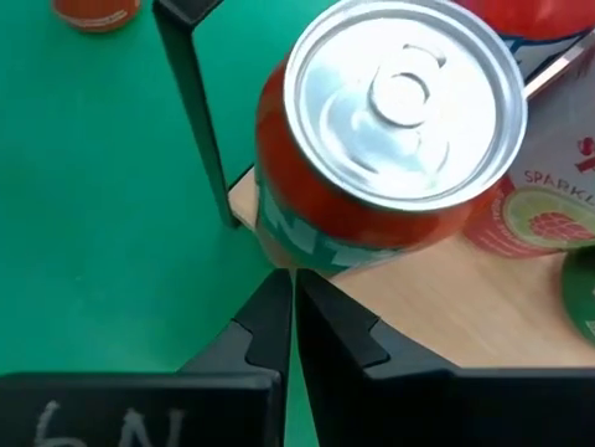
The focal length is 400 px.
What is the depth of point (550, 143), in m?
0.130
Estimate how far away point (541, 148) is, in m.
0.134
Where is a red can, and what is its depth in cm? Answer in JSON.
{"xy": [386, 144], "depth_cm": 8.2}
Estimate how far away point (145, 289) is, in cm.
24.1
